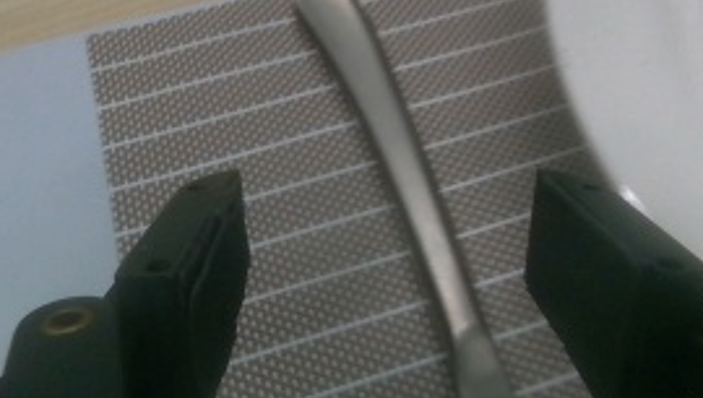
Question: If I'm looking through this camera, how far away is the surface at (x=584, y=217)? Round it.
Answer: roughly 0.08m

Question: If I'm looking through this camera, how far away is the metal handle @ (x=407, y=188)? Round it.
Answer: roughly 0.14m

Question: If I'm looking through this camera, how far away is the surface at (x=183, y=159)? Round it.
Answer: roughly 0.15m

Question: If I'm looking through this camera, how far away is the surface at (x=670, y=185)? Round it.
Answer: roughly 0.11m

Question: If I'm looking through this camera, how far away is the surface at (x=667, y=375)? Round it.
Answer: roughly 0.07m

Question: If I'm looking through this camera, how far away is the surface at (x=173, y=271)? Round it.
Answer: roughly 0.07m

